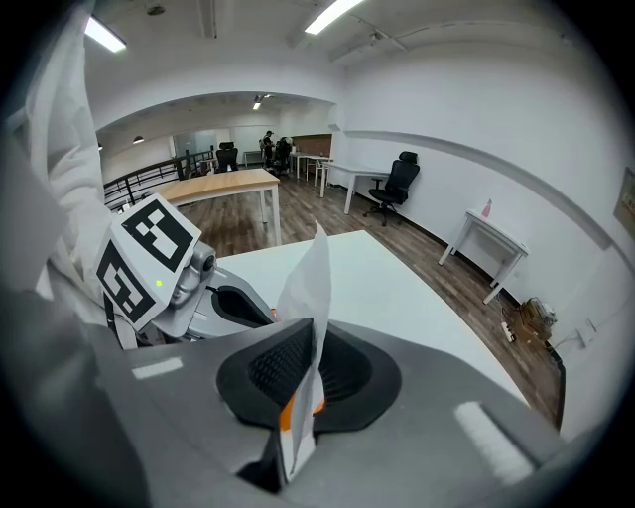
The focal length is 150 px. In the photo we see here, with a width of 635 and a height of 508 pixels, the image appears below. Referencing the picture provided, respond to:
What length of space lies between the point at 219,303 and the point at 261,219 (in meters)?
1.993

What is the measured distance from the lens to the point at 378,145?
2.198 metres

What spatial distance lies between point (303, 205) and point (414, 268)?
6.197 feet

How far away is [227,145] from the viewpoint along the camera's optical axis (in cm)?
246.3

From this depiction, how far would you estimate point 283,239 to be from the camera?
1674 mm

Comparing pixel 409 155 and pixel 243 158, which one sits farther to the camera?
pixel 243 158

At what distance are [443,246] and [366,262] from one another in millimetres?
2093

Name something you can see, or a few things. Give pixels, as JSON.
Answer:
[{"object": "white tissue", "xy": [310, 278]}]

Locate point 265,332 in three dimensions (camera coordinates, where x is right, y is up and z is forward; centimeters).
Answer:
(-3.1, -5.1, 8.1)

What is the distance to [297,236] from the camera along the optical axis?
68.25 inches

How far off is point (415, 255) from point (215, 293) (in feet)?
6.201

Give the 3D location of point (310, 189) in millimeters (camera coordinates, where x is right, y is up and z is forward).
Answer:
(-165, 1357, 3276)

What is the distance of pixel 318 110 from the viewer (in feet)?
10.206

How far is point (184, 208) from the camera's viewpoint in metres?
2.235

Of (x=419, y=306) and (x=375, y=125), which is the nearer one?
(x=419, y=306)

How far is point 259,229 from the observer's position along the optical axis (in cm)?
176.9

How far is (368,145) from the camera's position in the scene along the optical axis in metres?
2.382

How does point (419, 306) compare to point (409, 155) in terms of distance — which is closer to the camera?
point (419, 306)
